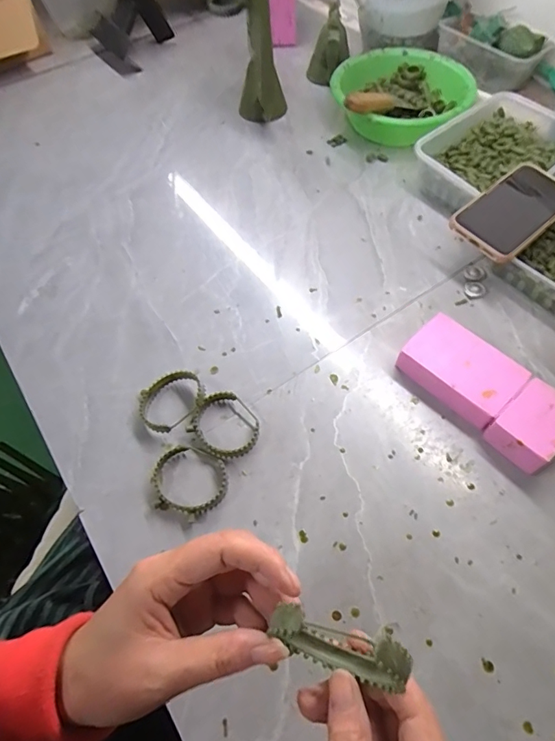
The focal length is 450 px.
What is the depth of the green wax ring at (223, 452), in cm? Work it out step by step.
Edges: (204, 397), (252, 449)
Physical size ≈ 7.0 cm
Apparent size = √((252 − 204)² + (449 − 397)²) = 71 px
Distance = focal length × physical size / apparent size = 450 × 7.0 / 71 = 44.4 cm
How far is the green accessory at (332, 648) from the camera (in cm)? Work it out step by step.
Edges: (271, 615), (412, 671)
Physical size ≈ 7.3 cm
Apparent size = √((412 − 271)² + (671 − 615)²) = 152 px
Distance = focal length × physical size / apparent size = 450 × 7.3 / 152 = 21.6 cm
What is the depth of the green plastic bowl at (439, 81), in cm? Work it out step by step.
Edges: (331, 95), (477, 95)
Physical size ≈ 21.6 cm
Apparent size = 477 − 331 = 146 px
Distance = focal length × physical size / apparent size = 450 × 21.6 / 146 = 66.6 cm
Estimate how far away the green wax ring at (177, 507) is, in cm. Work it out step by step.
Edges: (150, 482), (227, 482)
Physical size ≈ 7.1 cm
Apparent size = 227 − 150 = 77 px
Distance = focal length × physical size / apparent size = 450 × 7.1 / 77 = 41.5 cm
